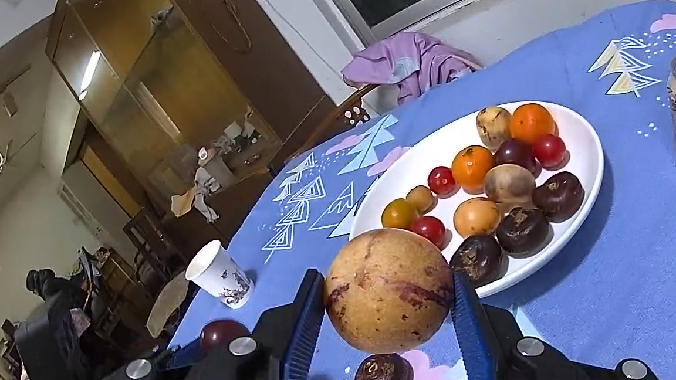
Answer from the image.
The dark fruit @ (x=560, y=196) is where the tan speckled fruit @ (x=387, y=285) has to end up. Which way does it move, left or right?
Answer: Right.
Is the tan speckled fruit @ (x=387, y=285) small enough across to fit between gripper fingers set to 90 mm?
Answer: Yes.
The tan speckled fruit @ (x=387, y=285) is the target. Does the white plate @ (x=439, y=148) need to go farther from the camera or closer to it to reach it? Answer with one word.
Answer: Closer.
To end up at the dark fruit @ (x=560, y=196), does the tan speckled fruit @ (x=387, y=285) have to move farther from the camera or closer to it?
Answer: Farther.
Going by the photo, to move the orange fruit @ (x=531, y=119) to where the tan speckled fruit @ (x=387, y=285) is, would you go right or left?
Answer: Left.
